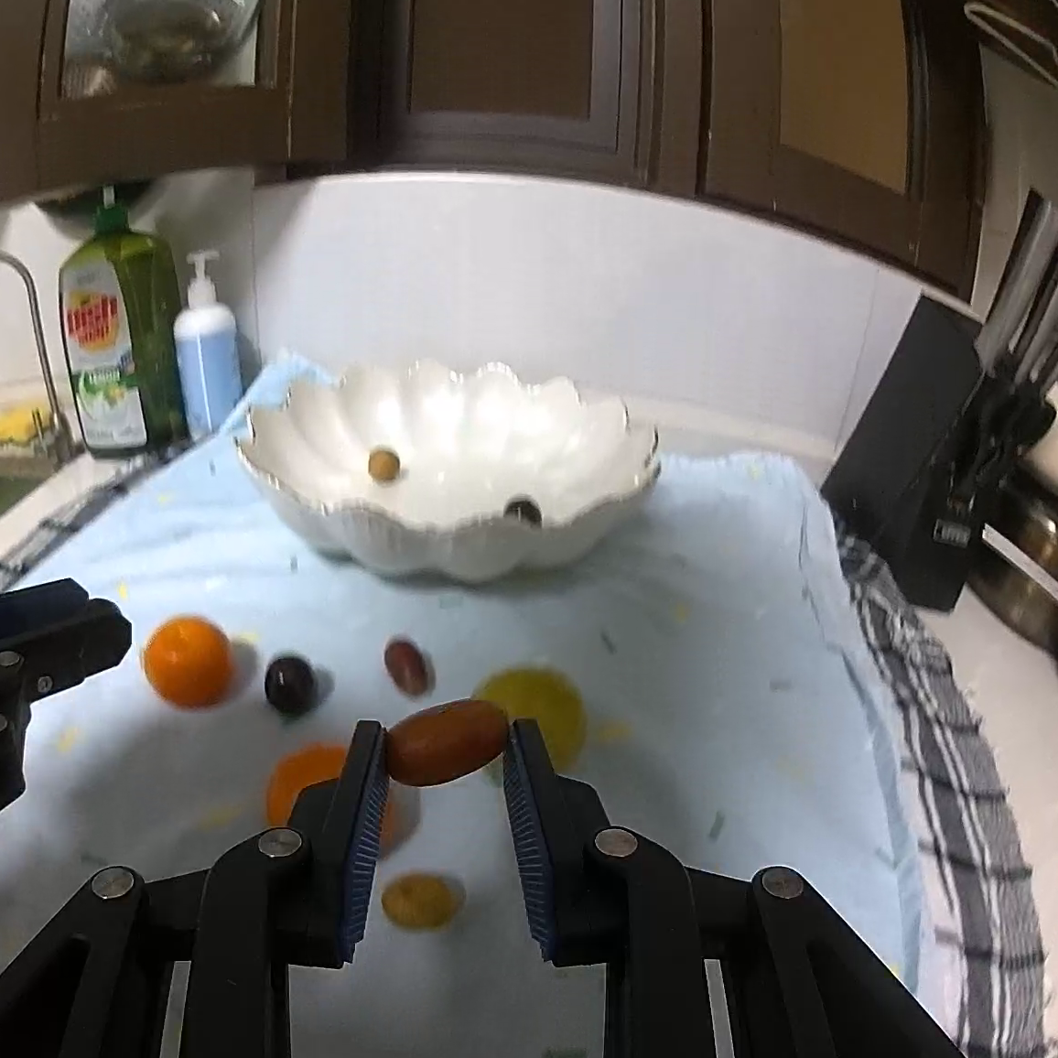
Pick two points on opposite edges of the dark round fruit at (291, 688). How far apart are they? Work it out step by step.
Physical span: about 2.8 cm
Edge pixels: (291, 655), (291, 716)
Span in pixels = 716 - 655 = 61 px
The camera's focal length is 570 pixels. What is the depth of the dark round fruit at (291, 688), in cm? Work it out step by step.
Distance from the camera = focal length * physical span / span in pixels = 570 * 2.8 / 61 = 26.2 cm
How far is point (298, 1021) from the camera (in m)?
0.14
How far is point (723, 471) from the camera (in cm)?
45.4
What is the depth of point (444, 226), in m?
0.42
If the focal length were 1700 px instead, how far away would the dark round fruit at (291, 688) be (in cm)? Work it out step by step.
Distance from the camera = focal length * physical span / span in pixels = 1700 * 2.8 / 61 = 78.0 cm
